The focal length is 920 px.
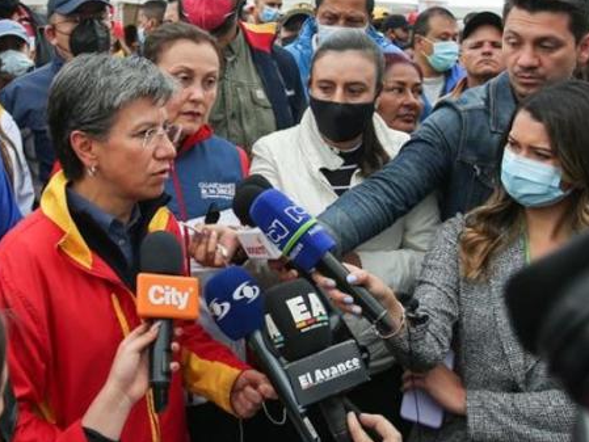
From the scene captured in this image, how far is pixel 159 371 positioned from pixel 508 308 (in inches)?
58.4

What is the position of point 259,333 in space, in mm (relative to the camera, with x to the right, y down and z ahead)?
(-93, 290, 2377)

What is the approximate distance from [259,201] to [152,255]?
13.7 inches

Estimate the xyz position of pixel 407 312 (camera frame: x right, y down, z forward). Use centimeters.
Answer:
(30, 25, 256)

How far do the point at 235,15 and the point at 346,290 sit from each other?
7.37ft

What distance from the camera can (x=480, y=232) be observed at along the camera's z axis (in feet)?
9.19

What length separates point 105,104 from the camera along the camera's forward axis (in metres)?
2.55

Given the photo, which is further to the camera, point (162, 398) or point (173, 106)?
point (173, 106)

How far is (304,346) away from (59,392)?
0.66 m

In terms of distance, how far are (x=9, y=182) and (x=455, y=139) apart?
59.9 inches

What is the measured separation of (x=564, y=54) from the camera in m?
3.18

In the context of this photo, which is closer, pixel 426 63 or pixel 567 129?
pixel 567 129

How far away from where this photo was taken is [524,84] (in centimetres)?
316

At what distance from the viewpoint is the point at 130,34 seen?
9.54 meters

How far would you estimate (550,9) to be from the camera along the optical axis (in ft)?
10.4

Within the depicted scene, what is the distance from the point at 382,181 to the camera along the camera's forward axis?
3011mm

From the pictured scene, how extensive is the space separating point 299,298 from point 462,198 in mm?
852

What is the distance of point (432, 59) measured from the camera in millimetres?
6860

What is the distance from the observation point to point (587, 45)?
11.1 feet

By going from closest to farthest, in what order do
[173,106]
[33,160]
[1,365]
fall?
[1,365] < [173,106] < [33,160]

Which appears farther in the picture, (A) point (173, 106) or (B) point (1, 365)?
(A) point (173, 106)

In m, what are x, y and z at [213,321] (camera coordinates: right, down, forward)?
(-0.26, 0.32, 2.91)

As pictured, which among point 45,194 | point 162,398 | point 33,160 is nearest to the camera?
point 162,398
